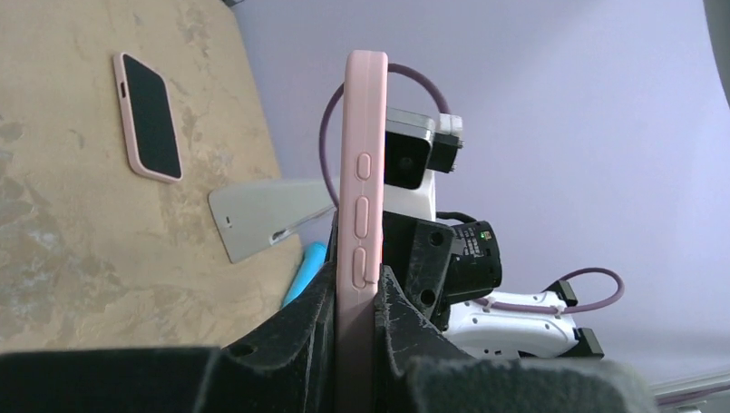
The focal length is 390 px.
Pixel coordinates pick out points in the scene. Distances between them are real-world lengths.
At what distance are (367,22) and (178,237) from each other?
611mm

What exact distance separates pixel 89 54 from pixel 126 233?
0.648ft

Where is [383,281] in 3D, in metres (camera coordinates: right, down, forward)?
(0.006, 0.023, 0.120)

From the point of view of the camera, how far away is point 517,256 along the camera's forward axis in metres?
0.784

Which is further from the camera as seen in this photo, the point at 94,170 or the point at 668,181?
the point at 668,181

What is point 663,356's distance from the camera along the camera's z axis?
72.8 centimetres

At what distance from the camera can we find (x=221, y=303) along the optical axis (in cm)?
51.3

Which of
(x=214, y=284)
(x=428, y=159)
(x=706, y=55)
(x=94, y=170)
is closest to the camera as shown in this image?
(x=428, y=159)

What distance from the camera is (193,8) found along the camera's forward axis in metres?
0.686

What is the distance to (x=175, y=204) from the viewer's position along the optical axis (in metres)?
0.484

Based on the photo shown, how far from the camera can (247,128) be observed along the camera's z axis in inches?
29.43

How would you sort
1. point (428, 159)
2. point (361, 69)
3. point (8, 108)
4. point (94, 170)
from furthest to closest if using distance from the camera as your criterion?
point (94, 170) → point (8, 108) → point (428, 159) → point (361, 69)

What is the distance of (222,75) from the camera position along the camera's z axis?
2.342 ft

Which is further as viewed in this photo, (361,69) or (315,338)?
(361,69)

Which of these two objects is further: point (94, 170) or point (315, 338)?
point (94, 170)

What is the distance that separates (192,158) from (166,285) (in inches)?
7.66

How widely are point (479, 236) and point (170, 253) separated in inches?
13.56

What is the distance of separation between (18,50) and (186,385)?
45.1cm

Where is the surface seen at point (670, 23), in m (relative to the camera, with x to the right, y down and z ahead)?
(0.600, -0.360, 0.737)

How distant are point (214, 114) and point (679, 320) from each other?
93.5 centimetres

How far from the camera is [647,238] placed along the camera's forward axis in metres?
0.741

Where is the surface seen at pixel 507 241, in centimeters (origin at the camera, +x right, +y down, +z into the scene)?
(29.2, 7.2, 78.8)

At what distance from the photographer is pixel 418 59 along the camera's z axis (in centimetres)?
81.8
